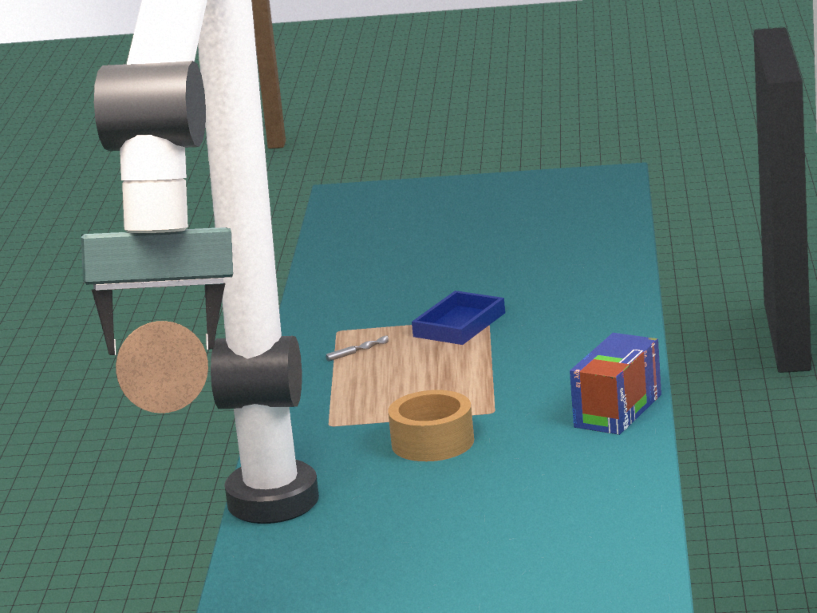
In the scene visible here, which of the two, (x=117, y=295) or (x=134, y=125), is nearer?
(x=134, y=125)

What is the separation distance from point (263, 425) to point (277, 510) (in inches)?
4.01

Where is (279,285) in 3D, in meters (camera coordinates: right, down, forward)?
(-0.298, -0.049, 5.597)

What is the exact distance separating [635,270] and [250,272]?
85.3 cm

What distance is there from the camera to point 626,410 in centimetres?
294.6

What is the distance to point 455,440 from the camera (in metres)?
2.918

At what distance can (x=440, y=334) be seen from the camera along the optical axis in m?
3.247

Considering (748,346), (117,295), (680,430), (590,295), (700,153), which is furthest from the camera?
(700,153)

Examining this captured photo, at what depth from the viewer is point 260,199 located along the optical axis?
271.9 cm

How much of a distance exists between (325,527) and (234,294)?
0.290 metres

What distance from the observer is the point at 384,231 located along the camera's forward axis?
12.009 ft

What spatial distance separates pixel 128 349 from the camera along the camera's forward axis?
7.713ft

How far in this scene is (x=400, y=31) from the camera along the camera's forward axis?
24.460 ft

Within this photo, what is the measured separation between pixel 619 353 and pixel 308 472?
42.1cm

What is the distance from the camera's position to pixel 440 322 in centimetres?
330.3

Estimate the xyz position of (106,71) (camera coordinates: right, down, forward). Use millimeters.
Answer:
(-289, -225, 2320)

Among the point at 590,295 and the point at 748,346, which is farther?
the point at 748,346
